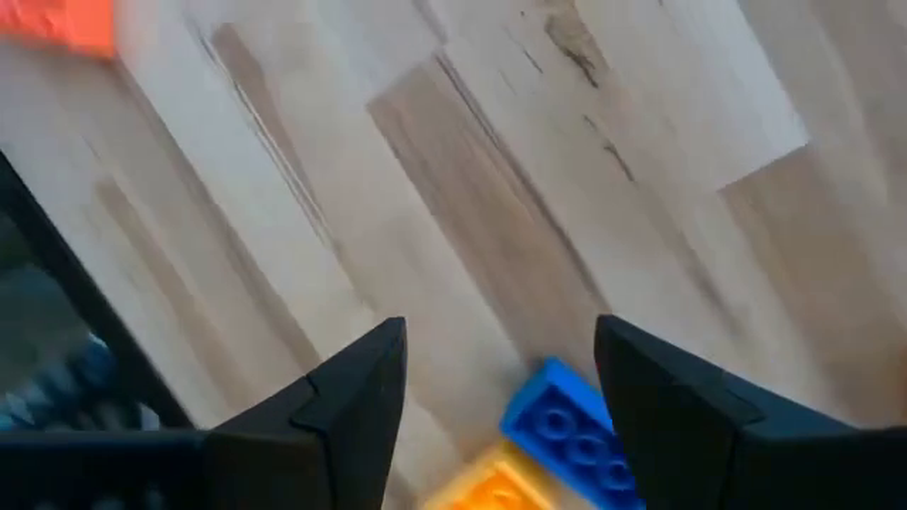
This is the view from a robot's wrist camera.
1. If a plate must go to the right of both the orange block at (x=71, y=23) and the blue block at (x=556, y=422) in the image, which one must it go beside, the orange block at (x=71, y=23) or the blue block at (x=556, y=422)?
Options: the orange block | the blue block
the blue block
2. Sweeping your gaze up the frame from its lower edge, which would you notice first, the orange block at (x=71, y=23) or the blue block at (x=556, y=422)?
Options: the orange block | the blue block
the blue block
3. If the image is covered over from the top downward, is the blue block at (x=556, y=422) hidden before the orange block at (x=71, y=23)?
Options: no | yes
no
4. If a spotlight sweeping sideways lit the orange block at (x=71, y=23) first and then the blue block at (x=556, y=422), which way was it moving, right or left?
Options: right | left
right
